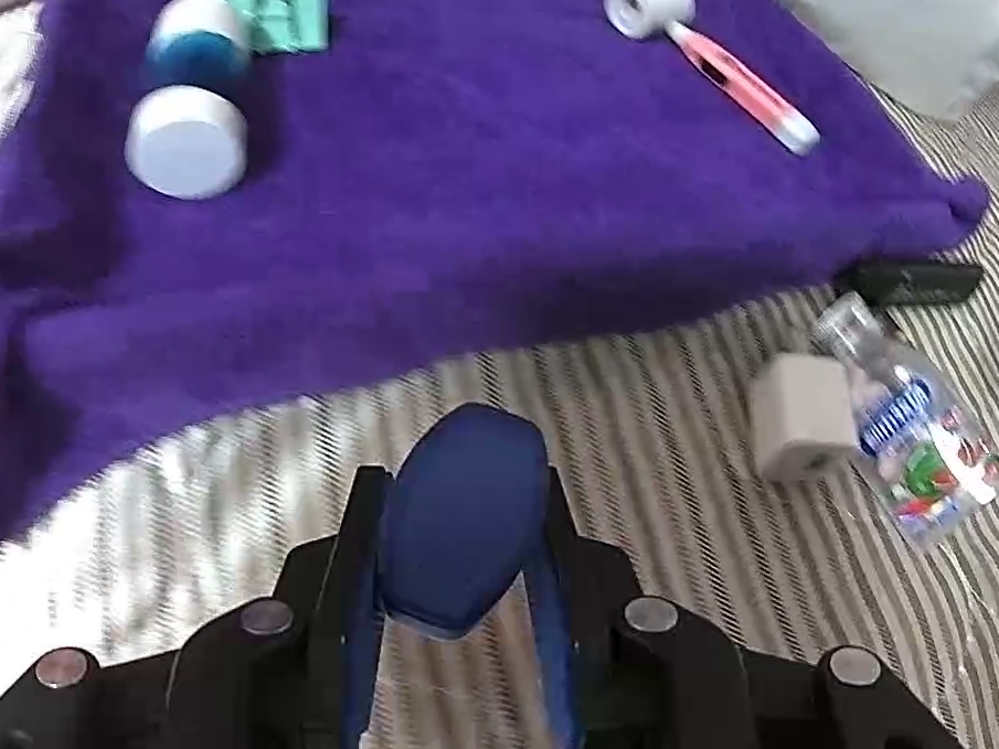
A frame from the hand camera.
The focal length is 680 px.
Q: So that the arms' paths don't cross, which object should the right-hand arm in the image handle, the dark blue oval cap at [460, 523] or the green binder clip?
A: The dark blue oval cap.
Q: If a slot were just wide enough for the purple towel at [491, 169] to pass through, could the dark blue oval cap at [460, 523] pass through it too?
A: Yes.
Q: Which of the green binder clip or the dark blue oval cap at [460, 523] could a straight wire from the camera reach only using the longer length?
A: The green binder clip.
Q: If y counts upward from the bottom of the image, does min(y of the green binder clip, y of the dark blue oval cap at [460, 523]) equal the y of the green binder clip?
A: No.
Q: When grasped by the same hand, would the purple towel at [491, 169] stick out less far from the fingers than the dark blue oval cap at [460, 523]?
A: No.
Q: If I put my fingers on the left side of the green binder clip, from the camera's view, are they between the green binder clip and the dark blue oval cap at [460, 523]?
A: No.
